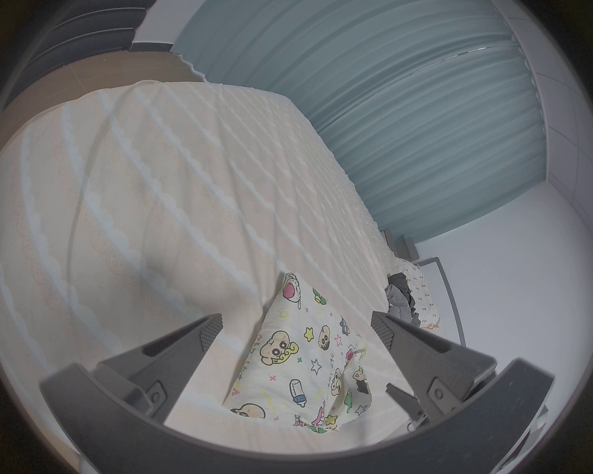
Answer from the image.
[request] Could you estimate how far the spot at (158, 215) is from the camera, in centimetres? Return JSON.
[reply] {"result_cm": 15.4}
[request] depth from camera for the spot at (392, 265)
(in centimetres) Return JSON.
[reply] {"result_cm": 118.9}
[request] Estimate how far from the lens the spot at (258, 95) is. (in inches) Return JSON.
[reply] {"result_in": 20.8}
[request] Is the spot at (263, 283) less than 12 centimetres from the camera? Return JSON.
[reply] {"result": false}
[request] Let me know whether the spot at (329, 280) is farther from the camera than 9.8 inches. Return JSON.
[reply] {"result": true}
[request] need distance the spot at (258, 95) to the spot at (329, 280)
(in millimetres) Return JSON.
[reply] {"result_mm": 759}
